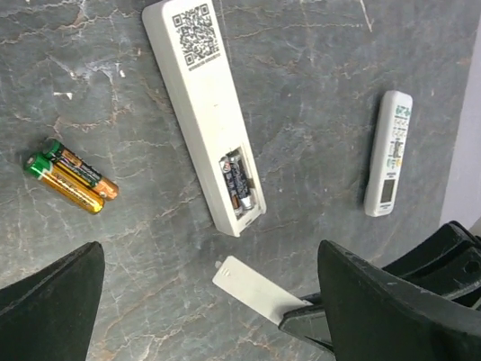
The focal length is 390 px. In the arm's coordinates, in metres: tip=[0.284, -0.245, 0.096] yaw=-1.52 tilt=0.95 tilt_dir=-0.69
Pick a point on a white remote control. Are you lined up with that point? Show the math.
White remote control: at (395, 113)
Where the gripper would land, going straight down: (99, 210)
Error right in the picture ≈ 0.318 m
Error up in the picture ≈ 0.048 m
Picture right, in the arm's axes = (cos(yaw), sin(yaw)) = (cos(-1.52), sin(-1.52)) = (0.051, -0.999)
Picture up, in the arm's axes = (-sin(yaw), cos(yaw)) = (0.999, 0.051)
Move = error right × picture right + error up × picture up = 0.318 × (0.051, -0.999) + 0.048 × (0.999, 0.051) = (0.064, -0.315) m
New position = tip + move = (0.284, -0.245) + (0.064, -0.315) = (0.348, -0.560) m
Length of the move = √(0.064² + (-0.315)²) = 0.321 m
Lined up (within 0.02 m)? 0.321 ≥ 0.02, so no
